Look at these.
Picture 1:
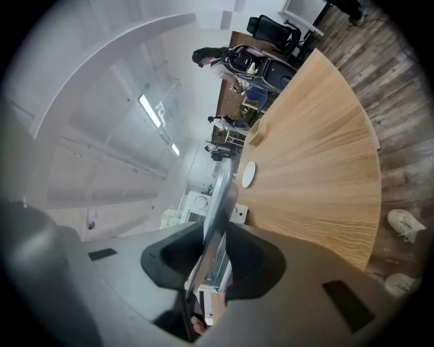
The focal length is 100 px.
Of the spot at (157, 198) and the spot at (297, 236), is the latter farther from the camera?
no

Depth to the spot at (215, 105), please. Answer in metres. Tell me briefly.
It's 3.25 m away.

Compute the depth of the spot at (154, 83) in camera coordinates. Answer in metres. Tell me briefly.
About 2.05 m.

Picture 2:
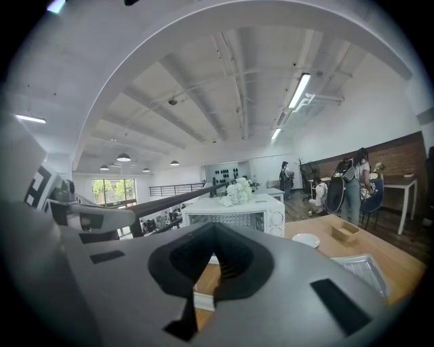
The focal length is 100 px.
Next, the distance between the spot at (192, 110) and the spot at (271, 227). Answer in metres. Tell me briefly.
roughly 4.13 m

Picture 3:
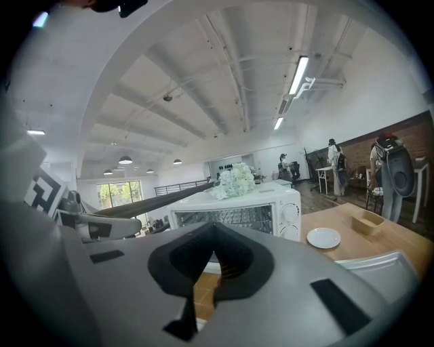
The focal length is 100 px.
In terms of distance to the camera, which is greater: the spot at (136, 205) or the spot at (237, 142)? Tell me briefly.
The spot at (237, 142), I'd say.

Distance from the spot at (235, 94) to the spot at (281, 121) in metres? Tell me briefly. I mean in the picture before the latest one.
Close to 1.72 m.

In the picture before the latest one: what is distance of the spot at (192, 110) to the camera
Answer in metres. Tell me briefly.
Roughly 3.43 m from the viewpoint.

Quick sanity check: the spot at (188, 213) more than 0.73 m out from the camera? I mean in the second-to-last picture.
no

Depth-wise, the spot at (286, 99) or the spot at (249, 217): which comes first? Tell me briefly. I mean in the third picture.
The spot at (249, 217) is closest.

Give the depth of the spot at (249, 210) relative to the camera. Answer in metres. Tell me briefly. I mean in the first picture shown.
About 0.42 m from the camera.

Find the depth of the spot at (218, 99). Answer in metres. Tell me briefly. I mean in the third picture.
Depth: 3.10 m.

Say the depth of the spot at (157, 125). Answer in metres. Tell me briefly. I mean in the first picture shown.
2.62 m from the camera.

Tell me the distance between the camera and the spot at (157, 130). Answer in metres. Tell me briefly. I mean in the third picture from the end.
2.81 m from the camera.

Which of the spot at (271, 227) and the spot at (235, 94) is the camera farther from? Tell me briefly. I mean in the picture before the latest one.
Probably the spot at (235, 94).

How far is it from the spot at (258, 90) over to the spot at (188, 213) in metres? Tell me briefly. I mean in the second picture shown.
It comes to 3.45 m.

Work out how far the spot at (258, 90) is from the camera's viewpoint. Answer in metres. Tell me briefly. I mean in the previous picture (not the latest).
About 2.34 m.

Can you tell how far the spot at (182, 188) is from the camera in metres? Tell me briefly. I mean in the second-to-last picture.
It's 6.12 m away.

